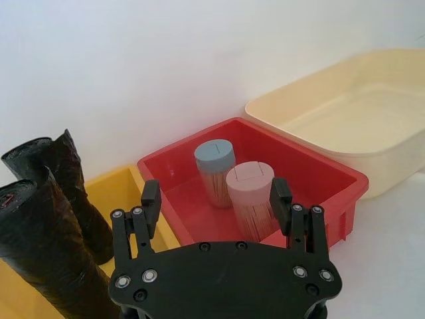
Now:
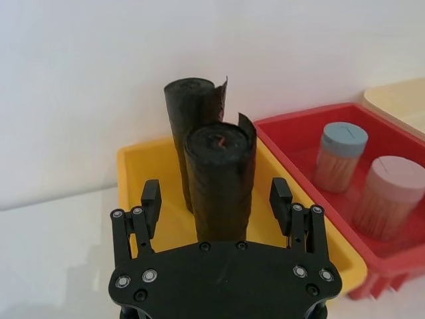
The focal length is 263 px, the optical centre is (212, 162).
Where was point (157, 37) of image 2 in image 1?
[10, 107]
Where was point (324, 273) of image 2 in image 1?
on the gripper
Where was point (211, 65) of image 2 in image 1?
[78, 118]
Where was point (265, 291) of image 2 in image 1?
on the gripper
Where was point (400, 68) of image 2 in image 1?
[273, 77]
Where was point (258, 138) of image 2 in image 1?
[139, 175]
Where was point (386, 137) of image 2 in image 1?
[263, 143]
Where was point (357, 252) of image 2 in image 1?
hidden
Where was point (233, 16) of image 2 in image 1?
[82, 72]
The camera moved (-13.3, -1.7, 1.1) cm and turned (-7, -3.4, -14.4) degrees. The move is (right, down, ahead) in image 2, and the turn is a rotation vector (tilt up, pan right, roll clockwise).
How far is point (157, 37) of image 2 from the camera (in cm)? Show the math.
Same point in image 1: (10, 107)
Lens distortion: small
With the camera's turn undone = (10, 107) rotated by (7, 3.4, 14.4) degrees = (49, 28)
Shift in x = 49 - 157 = -108 px
Pixels from centre = 49 - 212 = -163 px
Depth = (focal length · move right - pixels from centre · move ahead) / shift = (263 · (-13.3) - (-163) · 1.1) / (-108) = (-3497.9 - (-179.3)) / (-108) = -3318.6 / (-108) = 30.7 cm
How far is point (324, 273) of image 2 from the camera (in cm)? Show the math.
Same point in image 1: it moves with the camera, so can't triangulate
Depth by eye ≈ 10.3 cm
